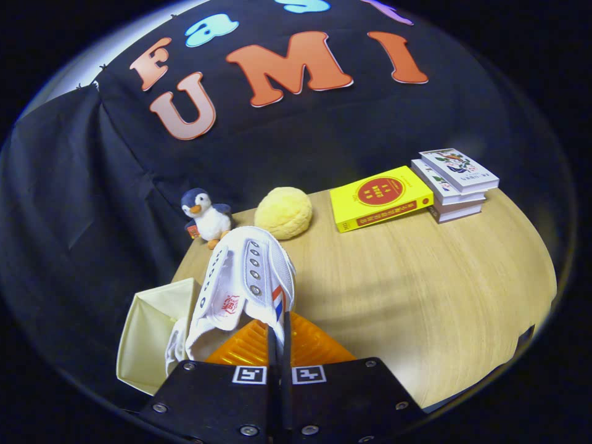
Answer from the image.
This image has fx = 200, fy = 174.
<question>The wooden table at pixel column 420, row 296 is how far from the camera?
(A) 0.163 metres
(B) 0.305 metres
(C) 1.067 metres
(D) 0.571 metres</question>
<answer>(B)</answer>
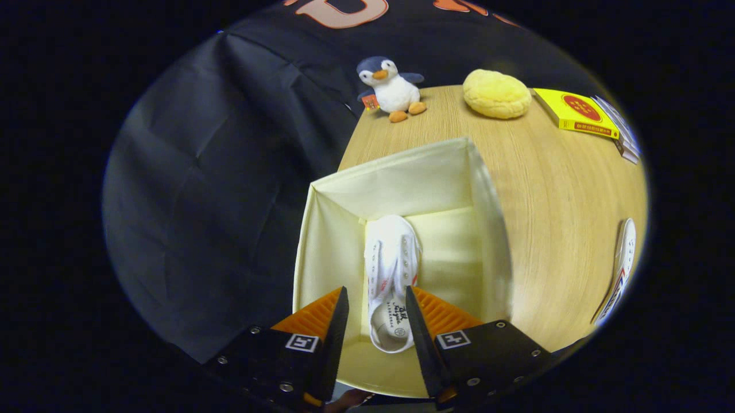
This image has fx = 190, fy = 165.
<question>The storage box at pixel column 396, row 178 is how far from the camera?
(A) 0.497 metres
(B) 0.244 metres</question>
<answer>(B)</answer>
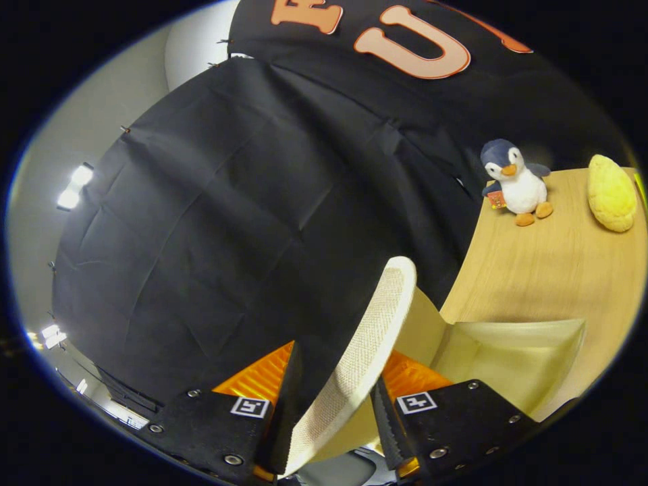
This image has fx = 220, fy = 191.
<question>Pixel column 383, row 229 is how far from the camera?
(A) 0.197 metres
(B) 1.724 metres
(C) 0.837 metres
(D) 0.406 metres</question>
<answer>(C)</answer>
